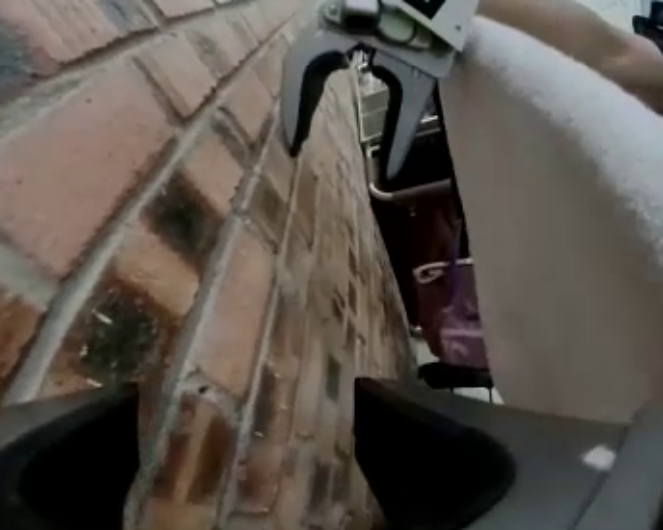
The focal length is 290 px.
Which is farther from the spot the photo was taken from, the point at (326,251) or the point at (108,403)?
the point at (326,251)
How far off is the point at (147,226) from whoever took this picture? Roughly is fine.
11 centimetres
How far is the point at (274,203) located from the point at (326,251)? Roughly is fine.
14 centimetres
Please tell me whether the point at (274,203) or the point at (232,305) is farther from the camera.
the point at (274,203)
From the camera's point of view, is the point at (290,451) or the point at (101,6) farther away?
the point at (290,451)
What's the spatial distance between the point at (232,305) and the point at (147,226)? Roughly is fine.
7 centimetres
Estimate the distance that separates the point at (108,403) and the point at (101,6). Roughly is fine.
18 centimetres
